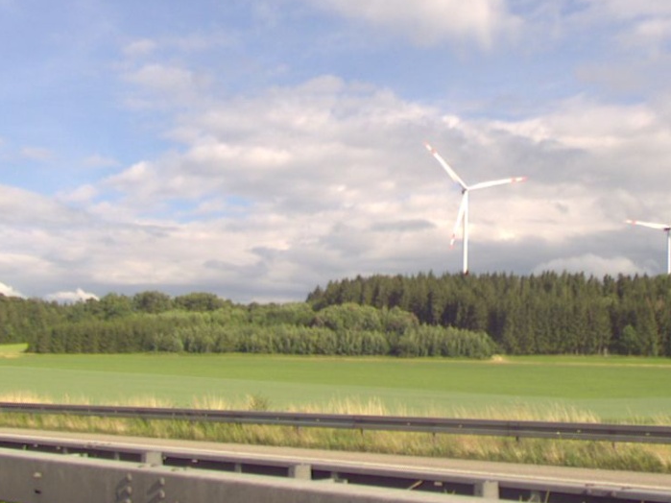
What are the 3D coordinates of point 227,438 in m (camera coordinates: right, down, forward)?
(-2.65, 4.44, 23.17)

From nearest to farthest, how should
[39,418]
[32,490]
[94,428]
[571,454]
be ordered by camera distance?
[32,490] → [571,454] → [94,428] → [39,418]

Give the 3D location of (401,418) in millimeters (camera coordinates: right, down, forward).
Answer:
(1445, 3528, 20541)

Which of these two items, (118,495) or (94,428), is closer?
(118,495)

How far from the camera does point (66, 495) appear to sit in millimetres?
13123

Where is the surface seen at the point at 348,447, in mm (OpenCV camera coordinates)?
(294, 4122, 20426)

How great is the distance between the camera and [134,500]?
492 inches

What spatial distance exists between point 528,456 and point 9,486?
9069 millimetres

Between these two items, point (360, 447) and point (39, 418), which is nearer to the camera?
point (360, 447)

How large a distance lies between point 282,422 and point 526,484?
9.61m

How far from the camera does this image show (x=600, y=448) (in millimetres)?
16863

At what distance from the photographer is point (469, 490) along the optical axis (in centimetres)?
1313

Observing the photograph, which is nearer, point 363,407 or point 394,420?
point 394,420

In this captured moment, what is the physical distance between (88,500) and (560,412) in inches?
366

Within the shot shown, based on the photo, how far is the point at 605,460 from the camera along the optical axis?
16415 mm

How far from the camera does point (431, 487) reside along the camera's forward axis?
44.3ft

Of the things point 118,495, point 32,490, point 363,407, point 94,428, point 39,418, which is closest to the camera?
point 118,495

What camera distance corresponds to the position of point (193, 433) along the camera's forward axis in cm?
2406

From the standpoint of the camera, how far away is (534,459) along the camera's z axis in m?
17.3

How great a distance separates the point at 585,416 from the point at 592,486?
4.71 m

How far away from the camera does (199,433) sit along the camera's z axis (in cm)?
2390

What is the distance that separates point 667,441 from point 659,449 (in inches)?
9.7

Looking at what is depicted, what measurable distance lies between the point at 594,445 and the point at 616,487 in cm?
403
